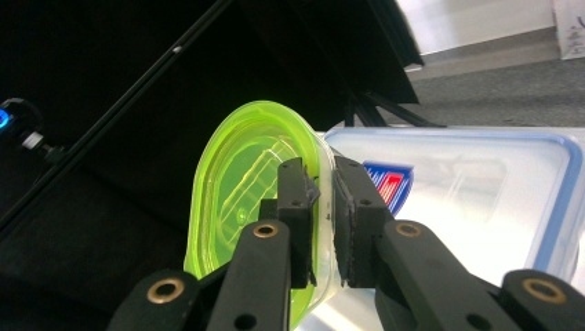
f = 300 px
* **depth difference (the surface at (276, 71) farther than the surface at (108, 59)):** 34.9 cm.
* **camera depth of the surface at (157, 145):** 117.8 cm.
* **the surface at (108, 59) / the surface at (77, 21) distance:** 13.5 cm.
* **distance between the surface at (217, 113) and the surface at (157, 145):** 27.3 cm.
